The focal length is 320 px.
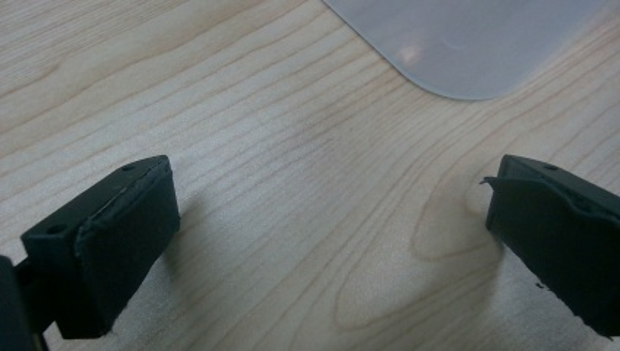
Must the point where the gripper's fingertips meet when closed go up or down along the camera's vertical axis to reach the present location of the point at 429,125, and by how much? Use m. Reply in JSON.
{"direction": "up", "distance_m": 0.020}

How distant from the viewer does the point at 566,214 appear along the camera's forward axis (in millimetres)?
64

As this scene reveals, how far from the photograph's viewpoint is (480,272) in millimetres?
92

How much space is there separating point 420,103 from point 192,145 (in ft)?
0.264

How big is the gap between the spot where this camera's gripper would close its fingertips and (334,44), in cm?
5.3

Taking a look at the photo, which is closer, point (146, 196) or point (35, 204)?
point (146, 196)

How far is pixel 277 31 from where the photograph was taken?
0.406ft

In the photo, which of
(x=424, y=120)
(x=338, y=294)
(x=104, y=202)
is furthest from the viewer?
(x=424, y=120)

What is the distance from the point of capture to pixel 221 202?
0.323ft

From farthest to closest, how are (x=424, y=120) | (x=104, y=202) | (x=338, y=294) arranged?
(x=424, y=120) > (x=338, y=294) > (x=104, y=202)

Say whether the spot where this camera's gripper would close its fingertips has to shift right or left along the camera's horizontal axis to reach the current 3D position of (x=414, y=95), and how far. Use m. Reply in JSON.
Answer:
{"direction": "right", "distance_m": 0.028}

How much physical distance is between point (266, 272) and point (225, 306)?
1.4 centimetres

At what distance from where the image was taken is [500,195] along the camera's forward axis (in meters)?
0.081

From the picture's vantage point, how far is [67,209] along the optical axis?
0.196 ft

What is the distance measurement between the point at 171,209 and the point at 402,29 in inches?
4.20

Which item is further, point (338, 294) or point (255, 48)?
point (255, 48)

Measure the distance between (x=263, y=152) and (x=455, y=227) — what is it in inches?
2.54

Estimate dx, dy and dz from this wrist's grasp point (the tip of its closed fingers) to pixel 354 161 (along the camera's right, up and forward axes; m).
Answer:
(0.005, 0.007, -0.008)

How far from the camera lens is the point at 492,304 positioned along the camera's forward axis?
0.089m

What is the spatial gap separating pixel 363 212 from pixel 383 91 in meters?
0.046

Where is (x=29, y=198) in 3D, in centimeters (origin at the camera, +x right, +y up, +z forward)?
(-8.7, -0.7, 9.8)

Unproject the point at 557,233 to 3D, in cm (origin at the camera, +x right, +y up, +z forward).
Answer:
(5.2, -1.2, 6.6)

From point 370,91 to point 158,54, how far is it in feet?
0.263

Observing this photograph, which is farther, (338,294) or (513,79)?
(513,79)

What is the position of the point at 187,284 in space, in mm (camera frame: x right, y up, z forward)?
(-35, -31, 89)

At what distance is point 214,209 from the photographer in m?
0.097

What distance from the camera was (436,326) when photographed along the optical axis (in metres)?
0.087
